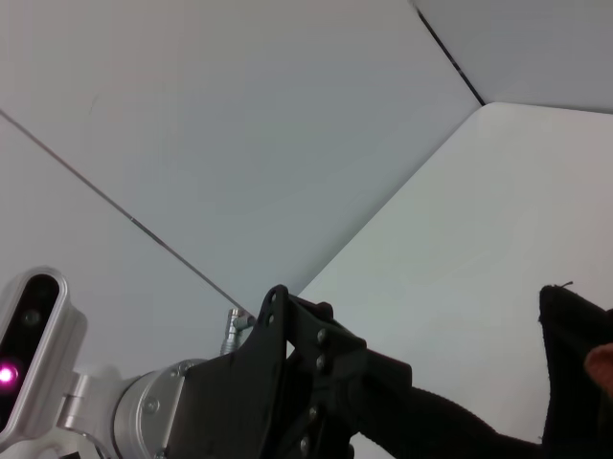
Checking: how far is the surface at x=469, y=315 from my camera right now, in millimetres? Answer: roughly 520 millimetres
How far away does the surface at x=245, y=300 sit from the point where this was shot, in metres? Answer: roughly 0.726 metres
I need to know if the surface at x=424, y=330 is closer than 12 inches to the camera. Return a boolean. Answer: false
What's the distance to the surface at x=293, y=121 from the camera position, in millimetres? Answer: roughly 680 millimetres
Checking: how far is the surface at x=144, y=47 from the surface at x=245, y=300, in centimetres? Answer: roughly 31.7 centimetres
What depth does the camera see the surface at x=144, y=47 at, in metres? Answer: roughly 0.597 metres
